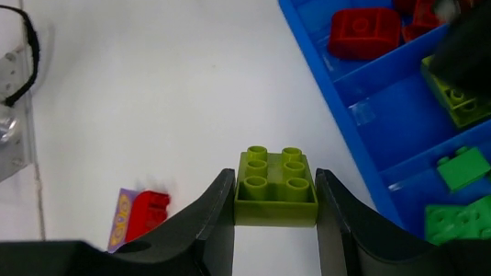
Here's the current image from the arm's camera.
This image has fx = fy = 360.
- Is the measured width of the red studded plastic brick located at (363,34) above 15 cm? (Y/N)
- N.
- Where the red studded plastic brick located at (363,34) currently is, that's where the bright-blue compartmented plastic tray located at (396,129) should go; what's the move in the camera's left/right, up/down and forward/back directions?
- 3.0 cm left; 8.3 cm up; 0.2 cm back.
